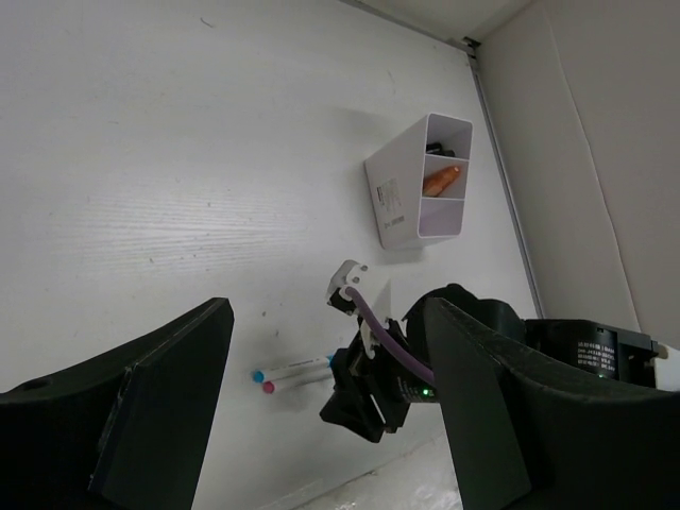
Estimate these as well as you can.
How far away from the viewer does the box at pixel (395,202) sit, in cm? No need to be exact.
approximately 57 cm
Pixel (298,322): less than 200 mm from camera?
no
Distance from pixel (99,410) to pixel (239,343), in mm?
approximately 385 mm
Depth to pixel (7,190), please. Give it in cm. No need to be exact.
approximately 35 cm
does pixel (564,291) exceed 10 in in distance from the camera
yes
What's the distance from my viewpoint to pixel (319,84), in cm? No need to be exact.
approximately 60 cm
